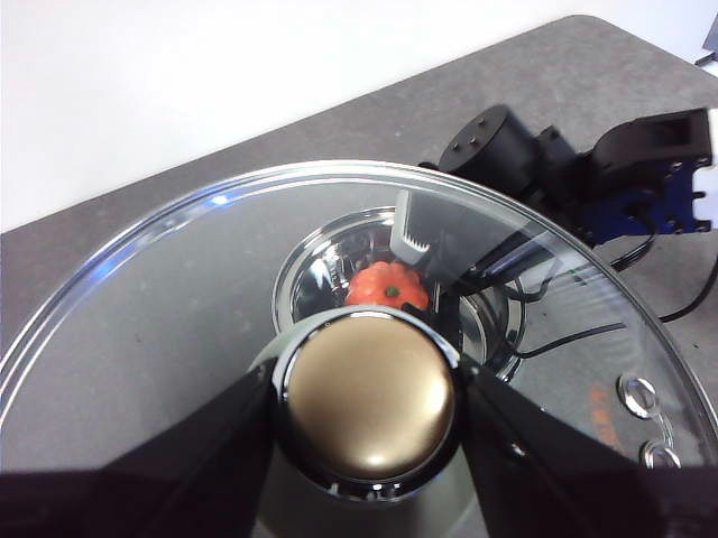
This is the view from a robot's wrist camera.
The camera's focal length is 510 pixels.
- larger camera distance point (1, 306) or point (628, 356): point (1, 306)
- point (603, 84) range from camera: 94.9 centimetres
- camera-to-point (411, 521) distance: 12.5 centimetres
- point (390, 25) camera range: 89.4 centimetres
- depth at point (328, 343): 11.2 centimetres
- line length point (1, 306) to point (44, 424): 61.2 centimetres
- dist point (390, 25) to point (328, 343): 90.1 centimetres
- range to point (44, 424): 17.5 centimetres
